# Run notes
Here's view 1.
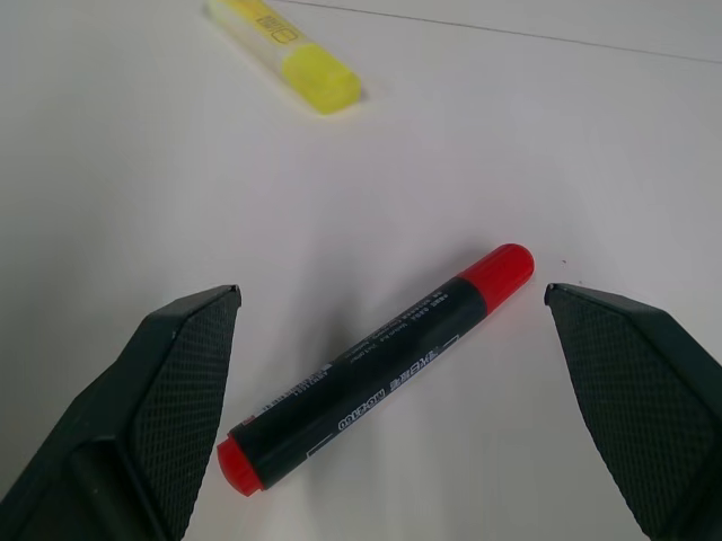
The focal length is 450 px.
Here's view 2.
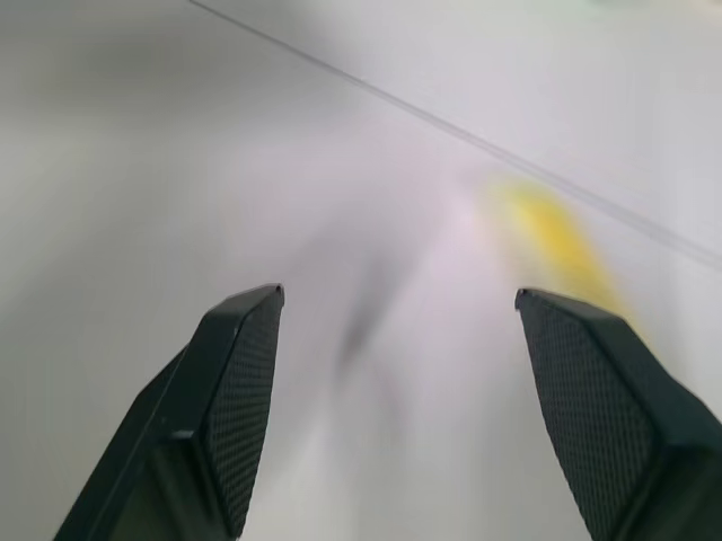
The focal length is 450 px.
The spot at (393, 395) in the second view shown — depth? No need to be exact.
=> Looks like 0.14 m.
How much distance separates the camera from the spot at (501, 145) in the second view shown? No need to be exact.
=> Roughly 0.20 m.
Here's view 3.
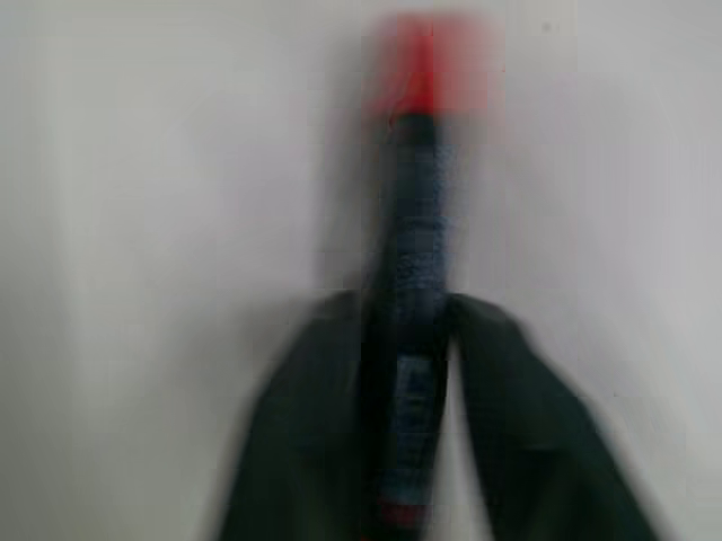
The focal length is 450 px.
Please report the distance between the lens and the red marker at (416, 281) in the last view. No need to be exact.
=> Its depth is about 0.09 m.
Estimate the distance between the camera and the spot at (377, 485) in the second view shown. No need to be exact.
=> Roughly 0.12 m from the viewpoint.
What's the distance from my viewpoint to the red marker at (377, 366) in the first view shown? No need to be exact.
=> Close to 0.13 m.
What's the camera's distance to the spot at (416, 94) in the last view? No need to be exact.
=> Looks like 0.09 m.
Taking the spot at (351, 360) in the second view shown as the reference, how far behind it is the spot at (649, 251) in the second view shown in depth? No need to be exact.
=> 0.04 m behind.
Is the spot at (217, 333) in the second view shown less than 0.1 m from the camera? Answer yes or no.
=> Yes.
